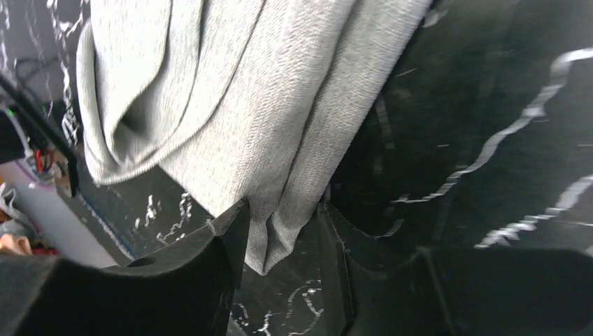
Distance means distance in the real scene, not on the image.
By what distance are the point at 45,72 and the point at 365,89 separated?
32.4 cm

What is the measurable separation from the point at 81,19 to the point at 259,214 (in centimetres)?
20.0

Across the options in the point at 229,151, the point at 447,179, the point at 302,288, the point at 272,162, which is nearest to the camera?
the point at 447,179

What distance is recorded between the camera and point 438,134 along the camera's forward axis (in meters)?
0.110

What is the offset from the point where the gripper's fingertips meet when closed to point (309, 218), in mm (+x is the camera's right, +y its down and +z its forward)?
(14, 6, 6)

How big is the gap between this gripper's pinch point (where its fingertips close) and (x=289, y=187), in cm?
1.0

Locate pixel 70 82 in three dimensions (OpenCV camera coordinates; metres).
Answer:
(-0.201, -0.078, 0.266)

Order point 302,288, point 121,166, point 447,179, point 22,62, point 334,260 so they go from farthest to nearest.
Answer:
point 22,62
point 121,166
point 302,288
point 447,179
point 334,260

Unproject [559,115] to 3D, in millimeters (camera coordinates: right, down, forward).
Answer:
(78, -17, 89)

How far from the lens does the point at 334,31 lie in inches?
4.25

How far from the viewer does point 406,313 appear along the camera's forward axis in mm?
42

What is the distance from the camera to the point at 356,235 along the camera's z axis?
0.096m

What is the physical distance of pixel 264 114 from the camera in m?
0.130

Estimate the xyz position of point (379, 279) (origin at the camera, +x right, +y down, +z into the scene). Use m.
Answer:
(0.012, 0.016, 0.044)

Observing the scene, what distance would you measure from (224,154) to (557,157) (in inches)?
5.62

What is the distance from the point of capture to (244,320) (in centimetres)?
24.6

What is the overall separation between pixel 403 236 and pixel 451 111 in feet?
0.190

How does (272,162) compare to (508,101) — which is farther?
(272,162)

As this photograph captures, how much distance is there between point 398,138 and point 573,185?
0.056m

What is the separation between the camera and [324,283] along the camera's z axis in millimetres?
118

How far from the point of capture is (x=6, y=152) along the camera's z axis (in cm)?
34.6

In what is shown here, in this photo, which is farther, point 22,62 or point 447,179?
point 22,62

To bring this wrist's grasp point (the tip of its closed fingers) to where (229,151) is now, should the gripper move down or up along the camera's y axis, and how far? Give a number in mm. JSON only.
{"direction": "up", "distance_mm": 28}

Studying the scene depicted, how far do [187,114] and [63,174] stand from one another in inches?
10.97

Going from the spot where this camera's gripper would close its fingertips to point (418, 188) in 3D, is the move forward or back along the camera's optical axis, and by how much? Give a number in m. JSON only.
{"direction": "back", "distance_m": 0.027}

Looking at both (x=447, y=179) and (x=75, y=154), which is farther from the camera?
(x=75, y=154)

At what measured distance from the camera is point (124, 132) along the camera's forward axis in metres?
0.208
